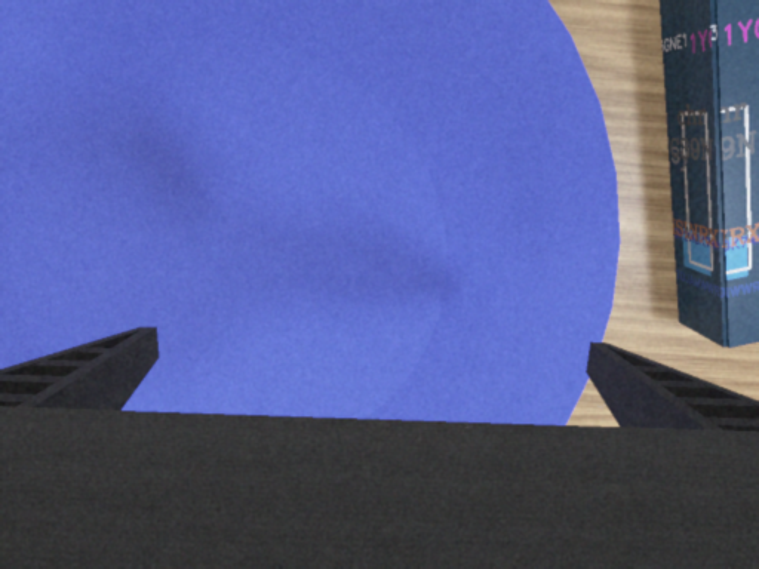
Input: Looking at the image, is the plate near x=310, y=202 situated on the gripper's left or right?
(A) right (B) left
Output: (B) left
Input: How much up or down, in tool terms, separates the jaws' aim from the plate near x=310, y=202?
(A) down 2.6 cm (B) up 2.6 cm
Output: (B) up 2.6 cm
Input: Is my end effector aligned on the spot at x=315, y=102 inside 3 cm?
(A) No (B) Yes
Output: (A) No
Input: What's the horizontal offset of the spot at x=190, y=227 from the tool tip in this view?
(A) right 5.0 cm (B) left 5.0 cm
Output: (B) left 5.0 cm
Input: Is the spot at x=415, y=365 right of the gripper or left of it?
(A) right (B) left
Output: (A) right
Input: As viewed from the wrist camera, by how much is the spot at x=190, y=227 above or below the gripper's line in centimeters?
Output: Up 1.9 cm.
